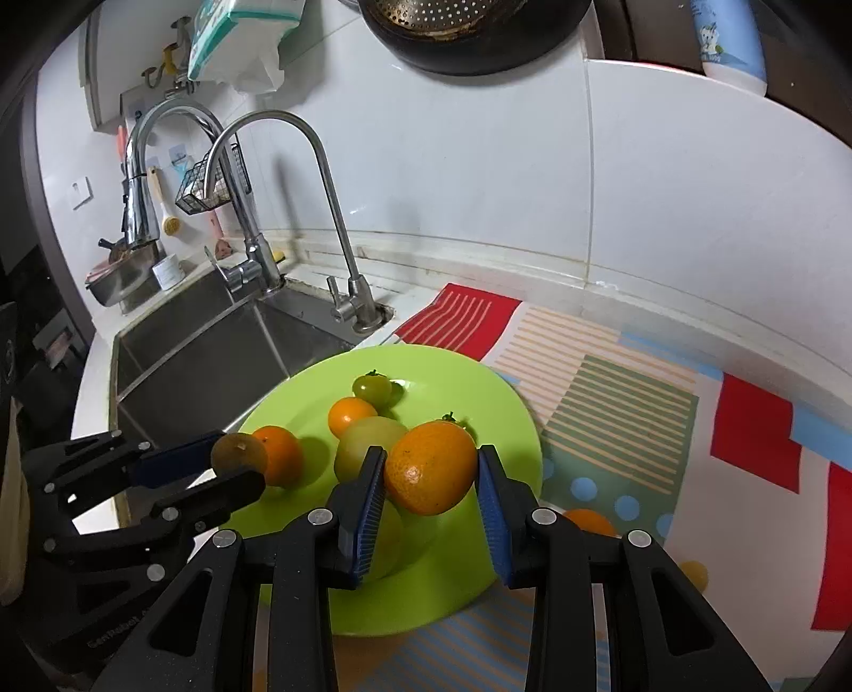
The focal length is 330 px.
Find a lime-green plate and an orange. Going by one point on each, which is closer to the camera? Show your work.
Lime-green plate: pixel (442, 570), depth ≈ 14.2 cm
Orange: pixel (430, 469), depth ≈ 10.2 cm
Comparison: 10.2 < 14.2
Closer to the camera: orange
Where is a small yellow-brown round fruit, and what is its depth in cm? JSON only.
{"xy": [235, 450], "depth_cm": 12.6}
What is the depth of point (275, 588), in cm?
5.1
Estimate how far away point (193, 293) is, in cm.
71.5
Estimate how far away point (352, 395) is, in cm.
25.5
